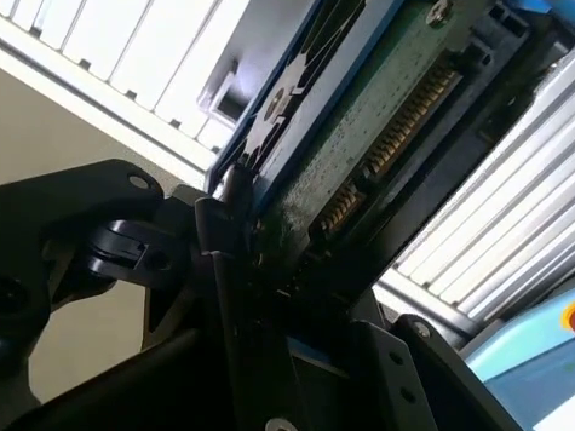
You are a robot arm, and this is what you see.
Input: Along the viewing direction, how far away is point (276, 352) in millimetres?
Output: Roughly 82 mm
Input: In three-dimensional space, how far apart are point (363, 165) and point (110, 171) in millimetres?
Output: Roughly 57 mm
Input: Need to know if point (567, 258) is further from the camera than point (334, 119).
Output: Yes
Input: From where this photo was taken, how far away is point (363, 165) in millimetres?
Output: Roughly 102 mm
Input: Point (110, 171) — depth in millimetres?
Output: Roughly 108 mm
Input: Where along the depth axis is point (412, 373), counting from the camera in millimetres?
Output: Roughly 95 mm
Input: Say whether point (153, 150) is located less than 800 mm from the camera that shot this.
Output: Yes
